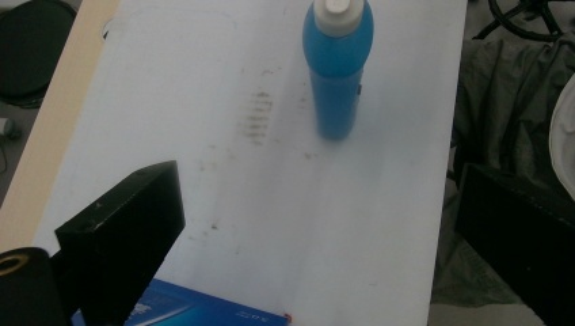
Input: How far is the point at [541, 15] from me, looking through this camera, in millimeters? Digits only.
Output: 900
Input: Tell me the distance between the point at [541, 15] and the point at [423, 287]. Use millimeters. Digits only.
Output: 1042
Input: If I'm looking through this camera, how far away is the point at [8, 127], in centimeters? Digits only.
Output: 118.5
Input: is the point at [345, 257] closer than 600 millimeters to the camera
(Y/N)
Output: Y
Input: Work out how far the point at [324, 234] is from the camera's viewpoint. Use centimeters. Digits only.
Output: 34.4
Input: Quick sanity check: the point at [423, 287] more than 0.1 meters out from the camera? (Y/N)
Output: Y
